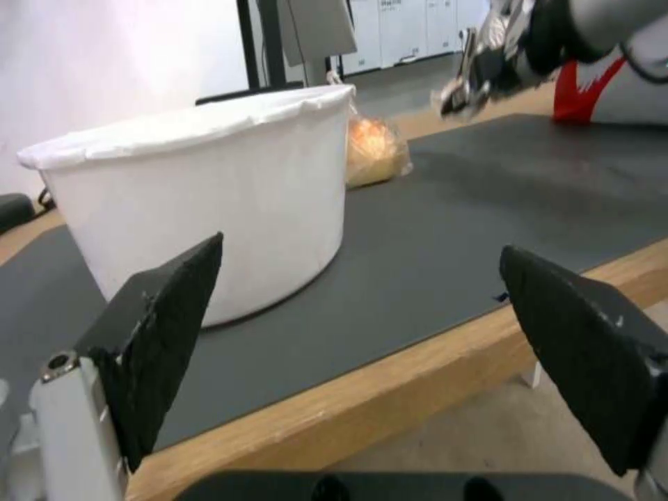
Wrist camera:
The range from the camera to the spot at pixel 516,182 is 351 mm.
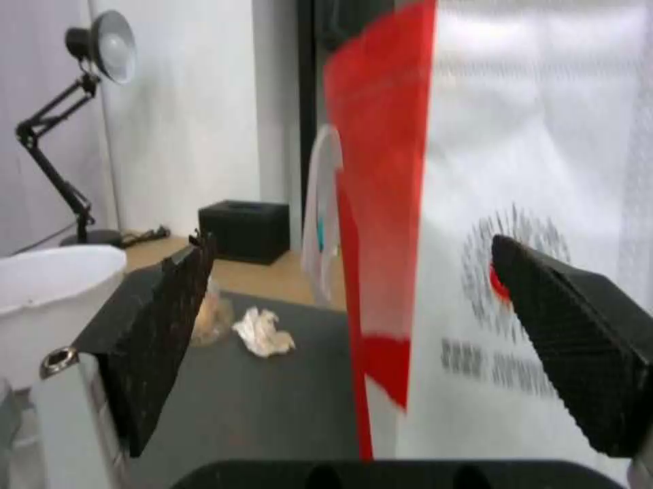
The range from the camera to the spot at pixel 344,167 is 224 mm.
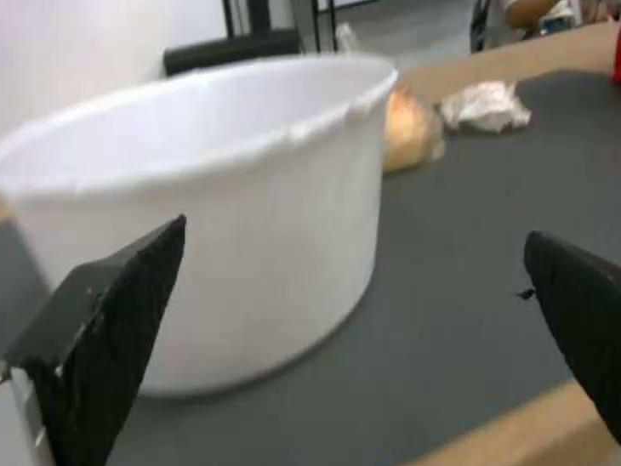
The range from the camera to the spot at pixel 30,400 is 69 mm.
